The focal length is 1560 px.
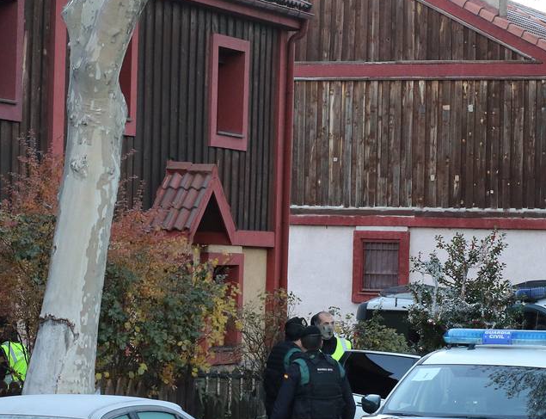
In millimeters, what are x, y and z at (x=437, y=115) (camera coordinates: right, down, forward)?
(3571, -2035, 34078)

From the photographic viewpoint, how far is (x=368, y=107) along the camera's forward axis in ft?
113

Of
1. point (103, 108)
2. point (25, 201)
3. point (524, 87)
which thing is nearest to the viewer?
point (103, 108)

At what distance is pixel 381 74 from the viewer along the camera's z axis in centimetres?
3441

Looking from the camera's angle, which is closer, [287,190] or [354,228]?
[287,190]

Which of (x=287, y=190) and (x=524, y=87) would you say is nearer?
(x=287, y=190)

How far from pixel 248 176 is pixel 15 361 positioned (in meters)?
8.90

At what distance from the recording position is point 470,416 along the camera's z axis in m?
13.1

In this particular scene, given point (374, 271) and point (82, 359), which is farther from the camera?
point (374, 271)

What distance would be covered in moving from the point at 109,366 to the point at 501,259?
20021 mm

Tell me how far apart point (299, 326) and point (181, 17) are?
31.6 feet

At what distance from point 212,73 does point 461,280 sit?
4.62 m

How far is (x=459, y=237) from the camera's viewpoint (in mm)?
21685

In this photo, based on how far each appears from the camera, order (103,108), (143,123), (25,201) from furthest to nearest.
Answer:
(143,123), (25,201), (103,108)

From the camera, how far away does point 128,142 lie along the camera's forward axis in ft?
66.8

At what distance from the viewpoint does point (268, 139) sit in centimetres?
2390

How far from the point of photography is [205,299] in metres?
14.5

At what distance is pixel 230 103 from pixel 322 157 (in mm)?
11807

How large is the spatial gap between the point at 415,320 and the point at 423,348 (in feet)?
1.28

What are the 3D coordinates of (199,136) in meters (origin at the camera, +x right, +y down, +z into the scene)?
(-1.05, -1.03, 22.11)

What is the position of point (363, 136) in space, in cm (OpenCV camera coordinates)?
(200, -161, 3459)

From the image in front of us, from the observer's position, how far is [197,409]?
14.7 meters

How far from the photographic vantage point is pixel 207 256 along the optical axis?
21.7m
